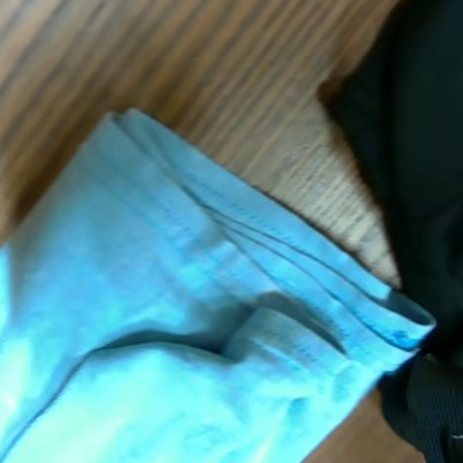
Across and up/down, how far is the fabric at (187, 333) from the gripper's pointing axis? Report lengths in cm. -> Go 0.6 cm to the left and 4.4 cm down.
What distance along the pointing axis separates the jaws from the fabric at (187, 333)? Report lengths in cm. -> Still 6.8 cm.
